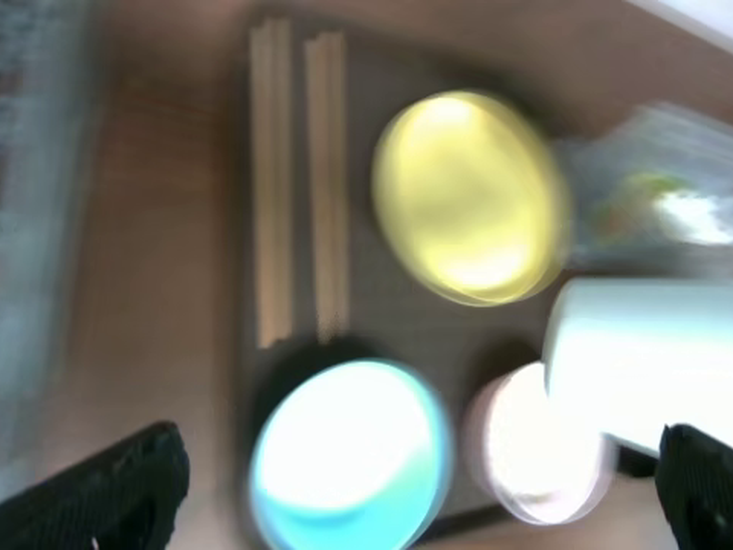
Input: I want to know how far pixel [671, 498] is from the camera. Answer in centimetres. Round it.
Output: Approximately 9 cm.
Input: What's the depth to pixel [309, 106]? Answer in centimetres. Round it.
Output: About 39 cm.
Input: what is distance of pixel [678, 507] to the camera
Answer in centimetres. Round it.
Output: Estimated at 8 cm.
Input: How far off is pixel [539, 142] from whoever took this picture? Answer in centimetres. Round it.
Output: That's 48 cm.
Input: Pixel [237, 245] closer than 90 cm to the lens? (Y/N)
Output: Y
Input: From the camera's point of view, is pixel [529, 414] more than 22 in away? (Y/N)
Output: N
